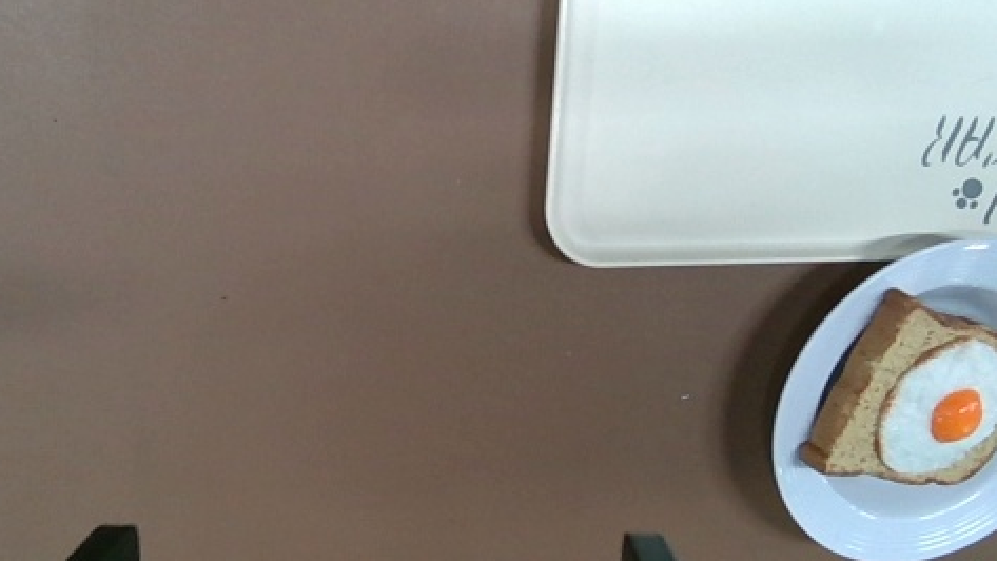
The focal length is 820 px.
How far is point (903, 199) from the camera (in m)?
0.484
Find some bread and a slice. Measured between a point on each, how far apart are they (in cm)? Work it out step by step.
Bread: pixel (907, 332), depth ≈ 45.8 cm
Slice: pixel (926, 399), depth ≈ 47.8 cm
Gap in the image plane ≈ 4.7 cm
Depth gap = 47.8 − 45.8 = 2.0 cm
Total distance = √(gap in the image plane² + depth gap²) = √(4.7² + 2.0²) = 5.1 cm
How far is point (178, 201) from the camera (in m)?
0.419
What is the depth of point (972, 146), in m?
0.480
